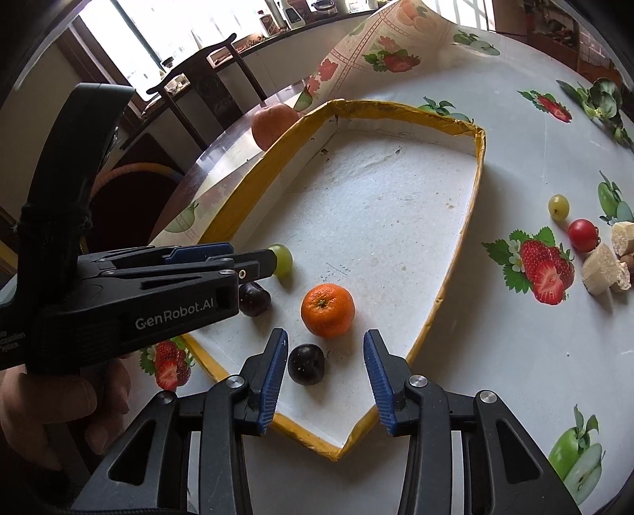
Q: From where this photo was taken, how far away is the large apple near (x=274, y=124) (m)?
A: That's 0.267 m.
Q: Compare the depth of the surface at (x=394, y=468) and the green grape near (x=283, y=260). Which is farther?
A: The green grape near (x=283, y=260), by depth.
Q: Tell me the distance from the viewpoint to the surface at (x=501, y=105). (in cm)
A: Its depth is about 19.2 cm.
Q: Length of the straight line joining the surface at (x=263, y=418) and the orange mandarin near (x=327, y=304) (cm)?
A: Around 9.0 cm.
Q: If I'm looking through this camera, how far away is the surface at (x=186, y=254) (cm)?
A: 15.2 cm from the camera.
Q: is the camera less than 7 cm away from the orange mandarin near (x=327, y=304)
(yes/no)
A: No
